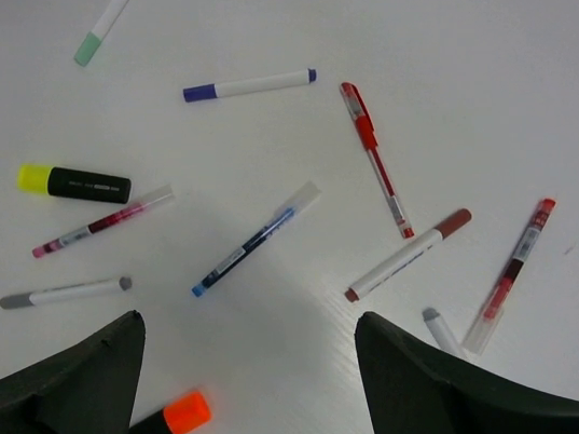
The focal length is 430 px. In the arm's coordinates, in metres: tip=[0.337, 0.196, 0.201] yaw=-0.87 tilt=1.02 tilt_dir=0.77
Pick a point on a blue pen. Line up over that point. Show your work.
Blue pen: pixel (256, 241)
Where the gripper would land: (283, 325)
Offset right in the picture ≈ -0.022 m
Offset up in the picture ≈ 0.072 m
Picture right, in the arm's axes = (cos(yaw), sin(yaw)) = (cos(-0.87), sin(-0.87)) = (0.645, -0.764)
Picture up, in the arm's axes = (-sin(yaw), cos(yaw)) = (0.764, 0.645)
Move = offset right · picture right + offset up · picture up = -0.022 · (0.645, -0.764) + 0.072 · (0.764, 0.645) = (0.041, 0.063) m
New position = tip + move = (0.337, 0.196) + (0.041, 0.063) = (0.378, 0.259) m
Length of the move = √(0.041² + 0.063²) = 0.075 m
Lined up before moving (within 0.02 m)? 0.075 ≥ 0.02, so no
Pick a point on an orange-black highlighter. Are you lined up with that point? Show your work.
Orange-black highlighter: pixel (165, 421)
Where the gripper would land: (283, 325)
Offset right in the picture ≈ -0.096 m
Offset up in the picture ≈ -0.077 m
Picture right, in the arm's axes = (cos(yaw), sin(yaw)) = (cos(-0.87), sin(-0.87)) = (0.645, -0.764)
Picture up, in the arm's axes = (-sin(yaw), cos(yaw)) = (0.764, 0.645)
Move = offset right · picture right + offset up · picture up = -0.096 · (0.645, -0.764) + (-0.077) · (0.764, 0.645) = (-0.121, 0.024) m
New position = tip + move = (0.337, 0.196) + (-0.121, 0.024) = (0.216, 0.220) m
Length of the move = √((-0.121)² + 0.024²) = 0.123 m
Lined up (within 0.02 m)? 0.123 ≥ 0.02, so no
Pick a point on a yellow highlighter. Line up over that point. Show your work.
Yellow highlighter: pixel (73, 184)
Where the gripper would land: (283, 325)
Offset right in the picture ≈ -0.186 m
Offset up in the picture ≈ 0.127 m
Picture right, in the arm's axes = (cos(yaw), sin(yaw)) = (cos(-0.87), sin(-0.87)) = (0.645, -0.764)
Picture up, in the arm's axes = (-sin(yaw), cos(yaw)) = (0.764, 0.645)
Move = offset right · picture right + offset up · picture up = -0.186 · (0.645, -0.764) + 0.127 · (0.764, 0.645) = (-0.023, 0.224) m
New position = tip + move = (0.337, 0.196) + (-0.023, 0.224) = (0.314, 0.420) m
Length of the move = √((-0.023)² + 0.224²) = 0.225 m
Lined up before moving (within 0.02 m)? 0.225 ≥ 0.02, so no
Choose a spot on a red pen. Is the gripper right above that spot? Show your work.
Red pen: pixel (376, 159)
Where the gripper would land: (283, 325)
Offset right in the picture ≈ 0.084 m
Offset up in the picture ≈ 0.141 m
Picture right, in the arm's axes = (cos(yaw), sin(yaw)) = (cos(-0.87), sin(-0.87)) = (0.645, -0.764)
Picture up, in the arm's axes = (-sin(yaw), cos(yaw)) = (0.764, 0.645)
Move = offset right · picture right + offset up · picture up = 0.084 · (0.645, -0.764) + 0.141 · (0.764, 0.645) = (0.162, 0.027) m
New position = tip + move = (0.337, 0.196) + (0.162, 0.027) = (0.499, 0.223) m
Length of the move = √(0.162² + 0.027²) = 0.164 m
Lined up (within 0.02 m)? 0.164 ≥ 0.02, so no
